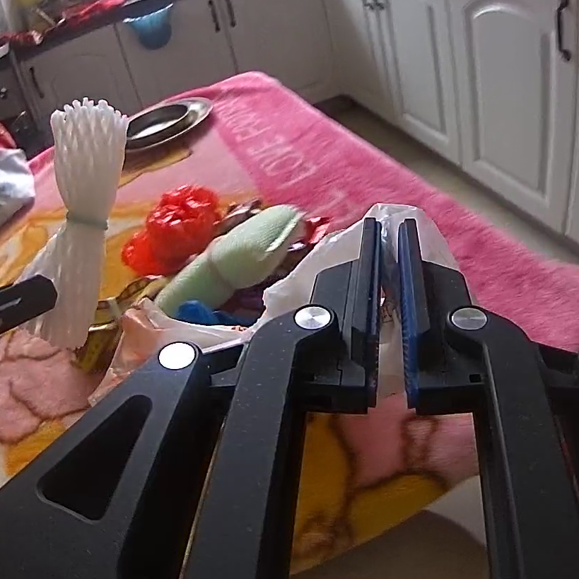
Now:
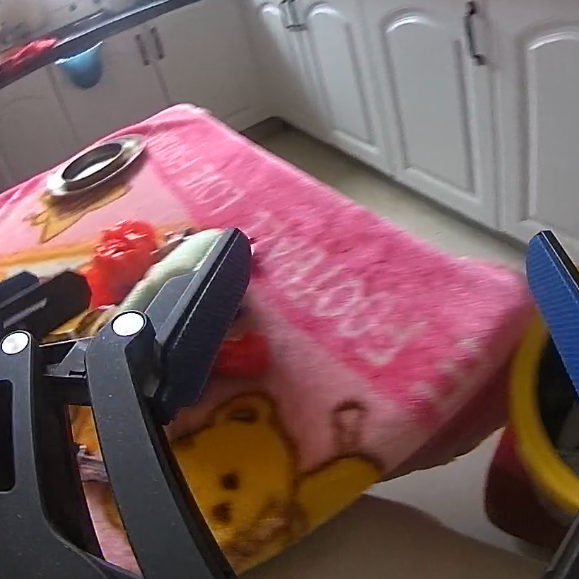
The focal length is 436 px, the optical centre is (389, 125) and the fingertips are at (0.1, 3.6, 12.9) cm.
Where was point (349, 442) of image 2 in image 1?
[416, 458]
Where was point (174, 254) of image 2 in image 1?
[241, 229]
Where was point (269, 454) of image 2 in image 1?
[325, 464]
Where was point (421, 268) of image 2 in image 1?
[510, 270]
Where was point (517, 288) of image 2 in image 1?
out of view
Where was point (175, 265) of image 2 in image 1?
[244, 241]
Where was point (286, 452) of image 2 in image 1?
[345, 463]
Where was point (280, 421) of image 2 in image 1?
[340, 428]
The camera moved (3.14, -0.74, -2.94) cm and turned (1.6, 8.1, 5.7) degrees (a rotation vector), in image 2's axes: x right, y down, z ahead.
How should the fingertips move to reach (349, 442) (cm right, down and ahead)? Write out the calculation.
Same point in image 1: (416, 458)
Lens distortion: too large to triangulate
Depth by eye ≈ 21.2 cm
Right of the camera ≈ -2.4 cm
Down from the camera ≈ 19.3 cm
From the fingertips = (right, down, depth) - fingertips = (-2.4, 19.3, 21.2) - (0.1, 3.6, 12.9) = (-2.5, 15.7, 8.3) cm
Would closing now pinch that exact spot? no
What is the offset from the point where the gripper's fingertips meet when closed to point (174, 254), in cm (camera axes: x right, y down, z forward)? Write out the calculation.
Same point in image 1: (241, 229)
Lens distortion: too large to triangulate
Depth by eye ≈ 27.2 cm
Right of the camera ≈ -15.2 cm
Down from the camera ≈ 9.2 cm
From the fingertips = (right, down, depth) - fingertips = (-15.2, 9.2, 27.2) - (0.1, 3.6, 12.9) = (-15.3, 5.6, 14.3) cm
Would closing now pinch that exact spot? no
